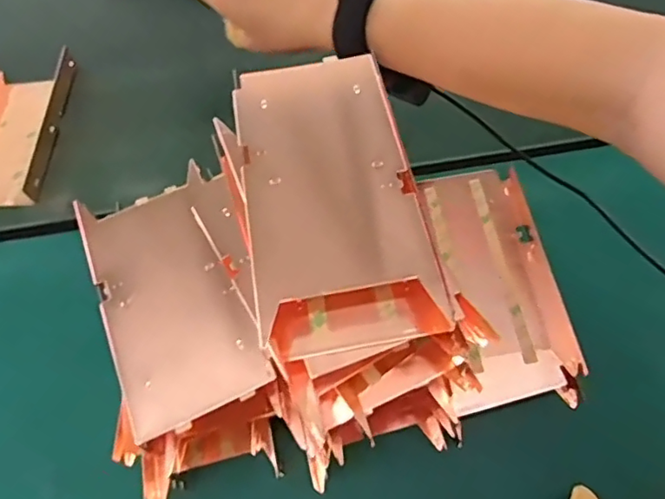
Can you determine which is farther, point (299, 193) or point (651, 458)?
point (651, 458)

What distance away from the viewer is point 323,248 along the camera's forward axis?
263mm

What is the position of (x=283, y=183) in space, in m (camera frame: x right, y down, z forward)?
(-0.025, -0.034, 0.279)

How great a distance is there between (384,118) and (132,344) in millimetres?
189

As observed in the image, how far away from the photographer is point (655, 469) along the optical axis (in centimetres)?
39.8

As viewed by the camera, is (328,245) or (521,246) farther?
(521,246)

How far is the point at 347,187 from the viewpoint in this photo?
279mm

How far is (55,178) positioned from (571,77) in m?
0.429

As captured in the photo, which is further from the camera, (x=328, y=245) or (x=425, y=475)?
(x=425, y=475)

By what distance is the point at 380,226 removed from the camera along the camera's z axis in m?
0.266

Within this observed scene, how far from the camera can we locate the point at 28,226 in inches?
18.76

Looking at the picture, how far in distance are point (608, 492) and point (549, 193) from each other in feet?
0.710

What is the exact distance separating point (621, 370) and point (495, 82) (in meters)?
0.232

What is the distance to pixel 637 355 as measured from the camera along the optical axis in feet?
1.319

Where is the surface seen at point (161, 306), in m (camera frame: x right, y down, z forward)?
(-0.100, 0.033, 0.331)

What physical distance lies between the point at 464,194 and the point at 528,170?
2.01 inches

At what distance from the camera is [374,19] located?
35.4 centimetres

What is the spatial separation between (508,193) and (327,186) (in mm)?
203

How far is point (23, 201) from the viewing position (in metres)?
0.486

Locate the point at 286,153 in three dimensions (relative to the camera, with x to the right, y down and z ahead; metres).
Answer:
(-0.024, -0.051, 0.289)

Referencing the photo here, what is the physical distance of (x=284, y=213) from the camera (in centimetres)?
27.2

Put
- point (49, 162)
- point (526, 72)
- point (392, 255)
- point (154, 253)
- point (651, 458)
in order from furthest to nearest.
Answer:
point (49, 162)
point (651, 458)
point (154, 253)
point (526, 72)
point (392, 255)

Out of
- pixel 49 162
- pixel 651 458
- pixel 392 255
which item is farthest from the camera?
pixel 49 162
